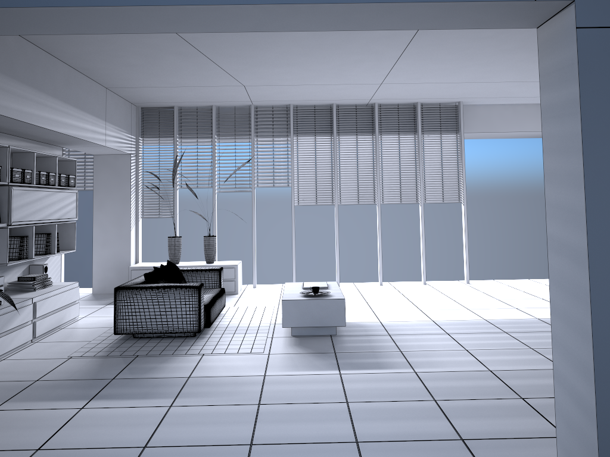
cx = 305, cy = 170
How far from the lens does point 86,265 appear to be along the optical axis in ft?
56.2

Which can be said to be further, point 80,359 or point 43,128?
point 43,128

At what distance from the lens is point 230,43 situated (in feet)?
18.0

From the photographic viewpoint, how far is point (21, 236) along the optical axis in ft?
19.1

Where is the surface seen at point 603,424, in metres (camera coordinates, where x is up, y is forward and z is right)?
(-1.22, 2.51, 1.43)

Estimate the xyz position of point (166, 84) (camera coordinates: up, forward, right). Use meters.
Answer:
(1.19, 7.30, -1.93)

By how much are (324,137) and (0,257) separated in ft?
16.9

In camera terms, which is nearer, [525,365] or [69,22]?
[69,22]

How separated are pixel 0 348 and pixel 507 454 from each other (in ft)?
14.1

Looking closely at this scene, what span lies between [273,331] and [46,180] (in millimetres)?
3289

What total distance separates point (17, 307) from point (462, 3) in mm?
4932

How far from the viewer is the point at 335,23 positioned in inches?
98.6

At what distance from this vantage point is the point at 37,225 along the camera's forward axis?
607 cm

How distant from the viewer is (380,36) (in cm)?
535

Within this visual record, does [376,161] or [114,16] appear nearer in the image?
[114,16]

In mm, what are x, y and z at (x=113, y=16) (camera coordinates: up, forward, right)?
(692, 2369, -864)

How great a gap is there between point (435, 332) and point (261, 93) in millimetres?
4294

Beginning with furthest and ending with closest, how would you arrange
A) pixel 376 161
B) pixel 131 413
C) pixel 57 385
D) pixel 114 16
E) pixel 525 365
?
pixel 376 161, pixel 525 365, pixel 57 385, pixel 131 413, pixel 114 16

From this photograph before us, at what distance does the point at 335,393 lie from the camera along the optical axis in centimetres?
378

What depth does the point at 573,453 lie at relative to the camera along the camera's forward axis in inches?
92.1

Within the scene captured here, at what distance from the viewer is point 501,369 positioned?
4234 millimetres

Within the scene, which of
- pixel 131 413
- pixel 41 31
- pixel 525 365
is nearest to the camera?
pixel 41 31

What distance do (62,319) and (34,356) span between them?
1.18 metres
